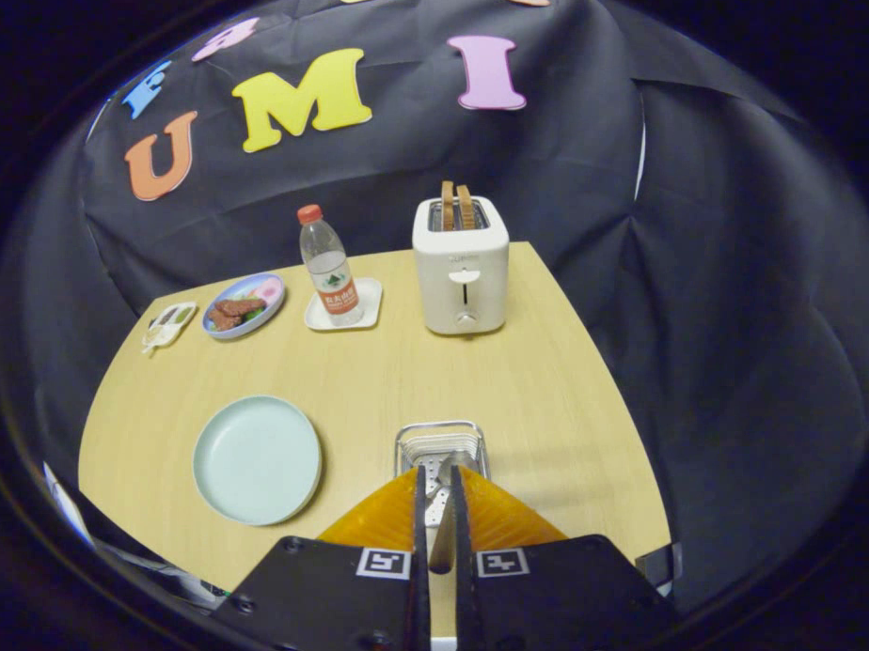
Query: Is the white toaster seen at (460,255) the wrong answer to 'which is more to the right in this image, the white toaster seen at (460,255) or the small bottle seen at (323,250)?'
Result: no
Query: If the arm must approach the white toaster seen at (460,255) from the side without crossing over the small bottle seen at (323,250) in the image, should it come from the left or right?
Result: right
